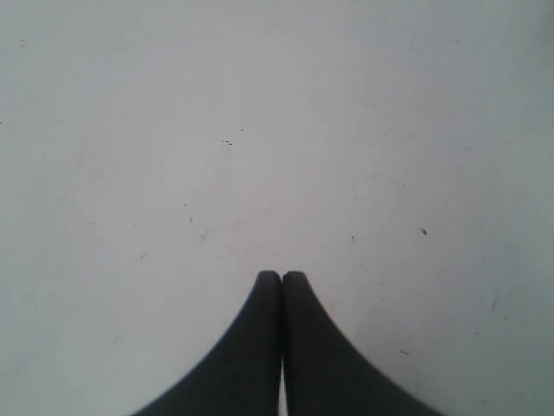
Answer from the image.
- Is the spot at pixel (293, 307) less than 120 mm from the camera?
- Yep
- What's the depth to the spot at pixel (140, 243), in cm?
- 27.6 cm
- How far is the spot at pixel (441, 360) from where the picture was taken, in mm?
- 216 mm
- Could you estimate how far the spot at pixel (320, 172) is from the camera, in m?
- 0.303 m
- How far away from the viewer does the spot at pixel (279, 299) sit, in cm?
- 9.8 cm
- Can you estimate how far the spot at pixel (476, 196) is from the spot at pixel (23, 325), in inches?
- 11.2 in
